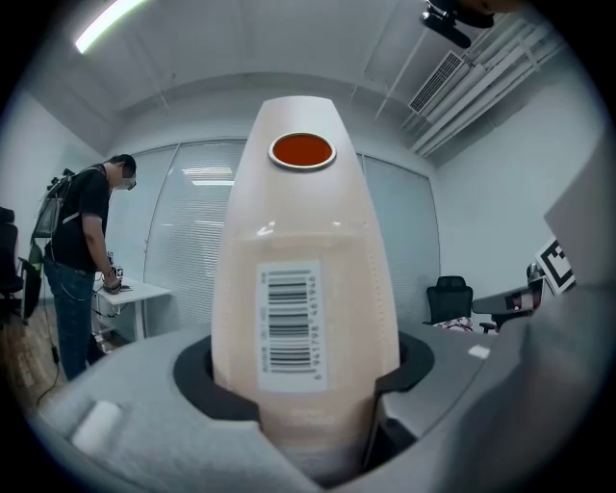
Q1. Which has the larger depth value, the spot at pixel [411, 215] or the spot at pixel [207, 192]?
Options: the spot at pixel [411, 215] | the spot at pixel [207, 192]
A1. the spot at pixel [411, 215]

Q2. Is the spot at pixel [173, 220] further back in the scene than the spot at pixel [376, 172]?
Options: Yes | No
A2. No

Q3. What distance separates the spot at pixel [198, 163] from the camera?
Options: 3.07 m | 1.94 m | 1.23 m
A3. 1.23 m

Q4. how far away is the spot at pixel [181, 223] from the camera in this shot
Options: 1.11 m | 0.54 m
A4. 1.11 m

